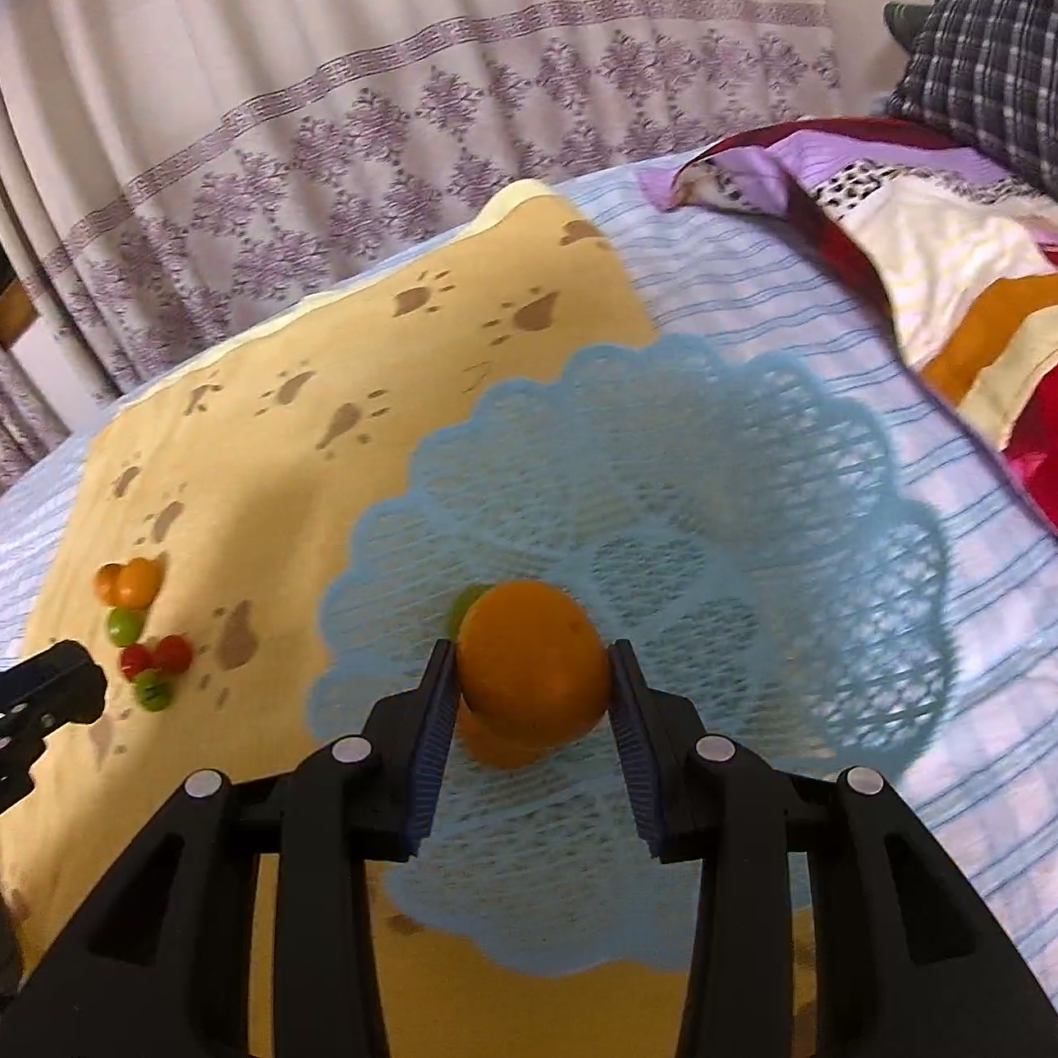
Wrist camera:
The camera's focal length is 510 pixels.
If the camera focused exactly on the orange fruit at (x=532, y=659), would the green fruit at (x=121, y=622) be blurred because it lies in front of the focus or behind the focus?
Behind the focus.
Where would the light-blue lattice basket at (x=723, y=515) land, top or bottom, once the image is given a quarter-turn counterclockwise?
Top.
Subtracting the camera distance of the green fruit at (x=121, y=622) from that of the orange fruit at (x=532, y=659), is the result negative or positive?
Negative.
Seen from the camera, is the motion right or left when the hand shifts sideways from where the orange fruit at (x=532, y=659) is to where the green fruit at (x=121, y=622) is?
Left.
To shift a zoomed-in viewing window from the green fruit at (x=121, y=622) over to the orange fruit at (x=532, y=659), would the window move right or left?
Right.
